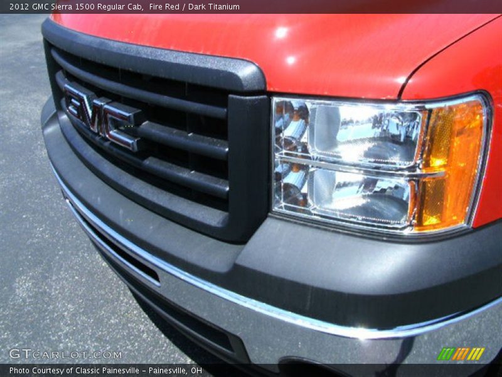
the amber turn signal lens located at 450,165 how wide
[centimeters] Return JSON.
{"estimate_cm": 11.2}
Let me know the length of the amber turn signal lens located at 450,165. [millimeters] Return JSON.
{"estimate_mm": 264}
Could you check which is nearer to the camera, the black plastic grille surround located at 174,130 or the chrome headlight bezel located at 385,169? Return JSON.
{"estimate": "chrome headlight bezel"}
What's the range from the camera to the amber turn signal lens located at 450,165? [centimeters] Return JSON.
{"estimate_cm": 152.3}
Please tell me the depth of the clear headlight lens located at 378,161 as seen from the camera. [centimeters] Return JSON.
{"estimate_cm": 154.9}
